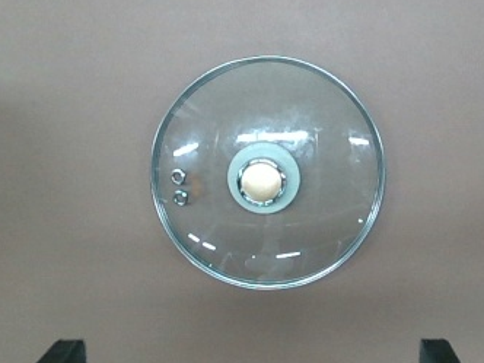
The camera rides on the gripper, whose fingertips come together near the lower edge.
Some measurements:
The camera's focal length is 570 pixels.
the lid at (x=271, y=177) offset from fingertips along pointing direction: 373 millimeters
